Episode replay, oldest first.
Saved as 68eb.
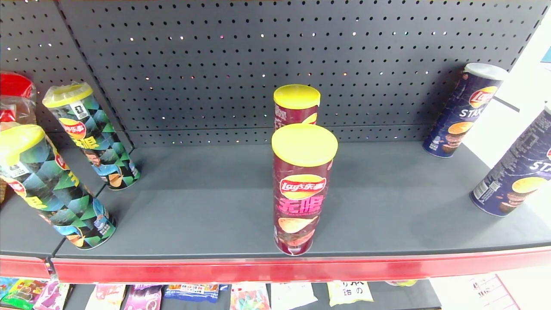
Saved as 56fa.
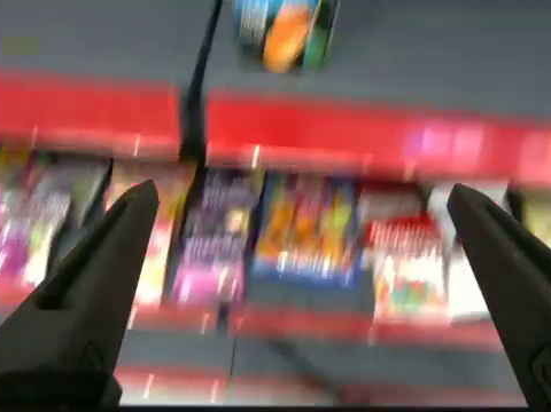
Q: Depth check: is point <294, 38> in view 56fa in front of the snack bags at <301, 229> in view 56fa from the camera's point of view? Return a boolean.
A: true
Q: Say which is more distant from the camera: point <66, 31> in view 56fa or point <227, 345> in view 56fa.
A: point <227, 345> in view 56fa
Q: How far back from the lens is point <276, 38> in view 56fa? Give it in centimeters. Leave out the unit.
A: 24.3
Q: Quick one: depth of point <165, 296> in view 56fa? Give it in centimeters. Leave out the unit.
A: 55.7
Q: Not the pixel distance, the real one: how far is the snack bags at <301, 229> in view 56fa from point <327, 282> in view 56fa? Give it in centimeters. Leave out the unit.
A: 9.5
